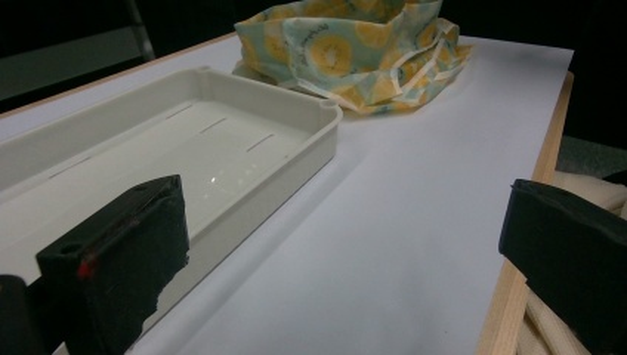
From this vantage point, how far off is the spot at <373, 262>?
About 19.8 cm.
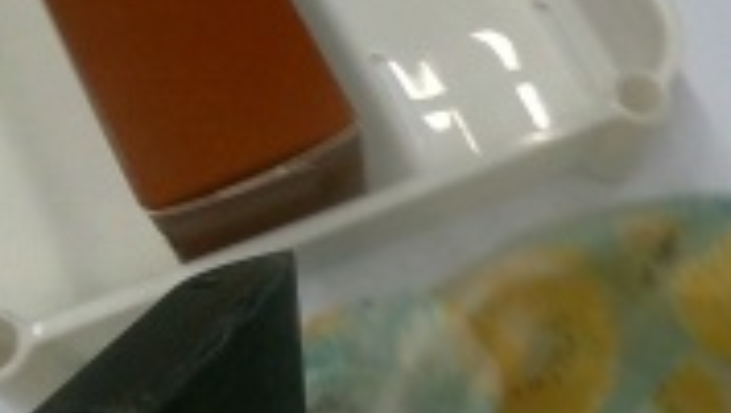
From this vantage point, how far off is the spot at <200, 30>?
About 20.9 cm.
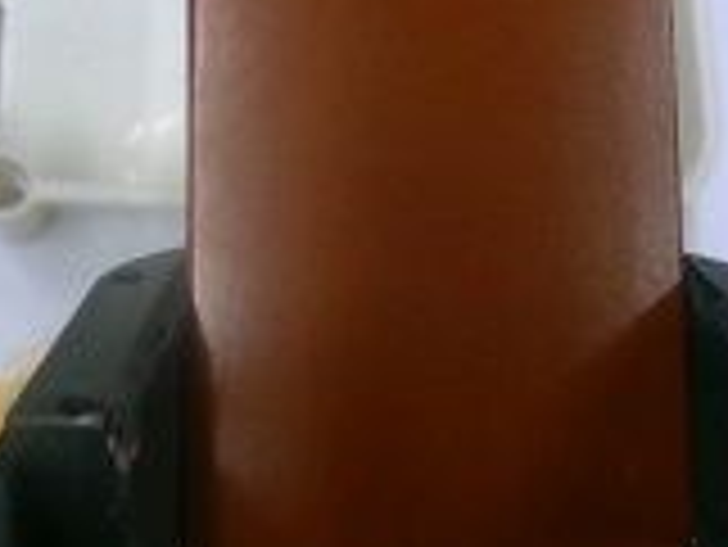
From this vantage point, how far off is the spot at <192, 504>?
About 7.9 cm.
